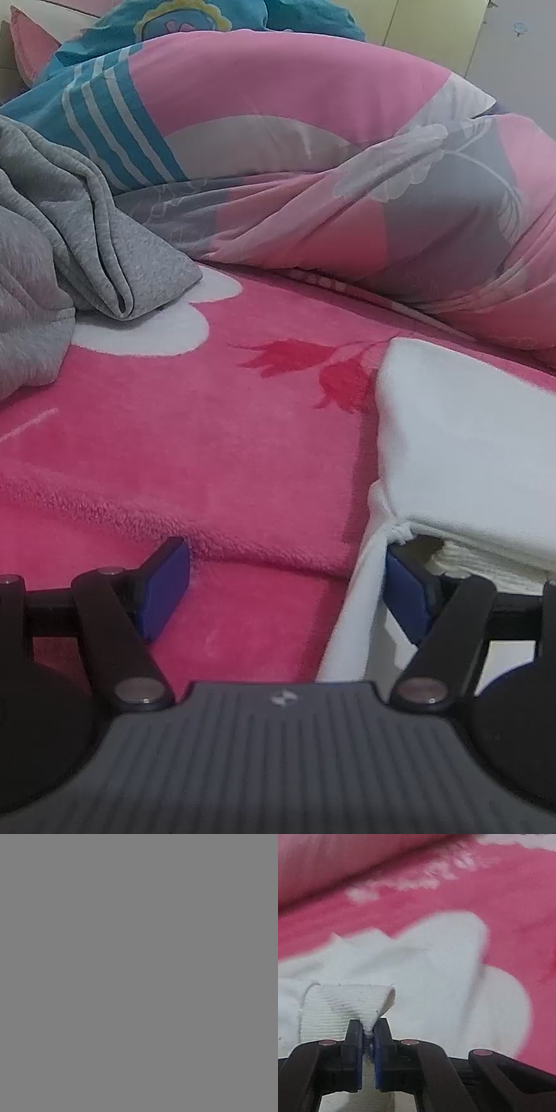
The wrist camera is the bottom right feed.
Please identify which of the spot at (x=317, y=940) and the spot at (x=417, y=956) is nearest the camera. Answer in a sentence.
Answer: The spot at (x=417, y=956) is closer to the camera.
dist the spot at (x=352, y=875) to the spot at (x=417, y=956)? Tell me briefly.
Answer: Around 22 cm.
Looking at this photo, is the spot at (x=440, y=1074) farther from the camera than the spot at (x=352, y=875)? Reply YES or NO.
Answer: NO
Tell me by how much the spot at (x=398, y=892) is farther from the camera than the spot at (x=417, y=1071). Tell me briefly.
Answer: 31 cm behind.
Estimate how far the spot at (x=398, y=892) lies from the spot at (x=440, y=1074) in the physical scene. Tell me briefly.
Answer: Approximately 35 cm.
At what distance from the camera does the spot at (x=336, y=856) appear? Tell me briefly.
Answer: 40 cm from the camera.
